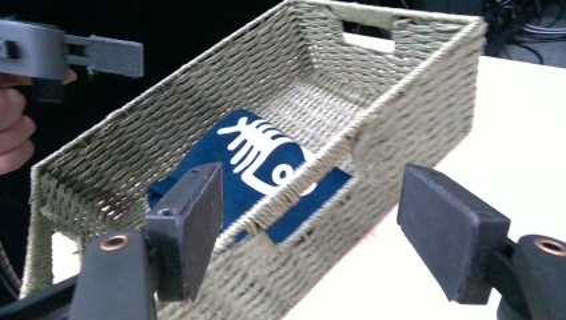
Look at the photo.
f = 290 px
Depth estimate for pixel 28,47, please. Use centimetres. It's 14.1 centimetres away.
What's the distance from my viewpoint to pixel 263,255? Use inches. Looks like 7.6 inches.
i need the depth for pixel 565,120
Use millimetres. Around 275 millimetres.
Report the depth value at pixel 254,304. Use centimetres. It's 21.0 centimetres away.
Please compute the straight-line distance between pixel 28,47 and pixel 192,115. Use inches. Around 9.8 inches.
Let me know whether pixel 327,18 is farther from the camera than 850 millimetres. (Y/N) N
